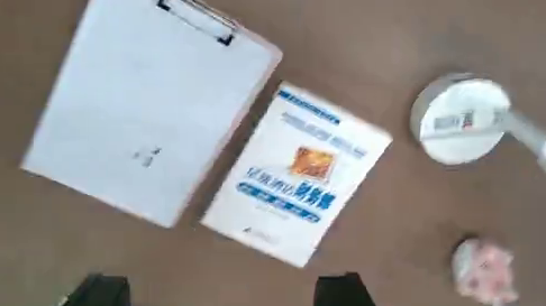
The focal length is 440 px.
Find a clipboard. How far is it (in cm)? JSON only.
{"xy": [161, 76], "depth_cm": 53.3}
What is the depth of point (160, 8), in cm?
49.7
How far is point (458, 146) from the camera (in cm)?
56.7
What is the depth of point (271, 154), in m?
0.584
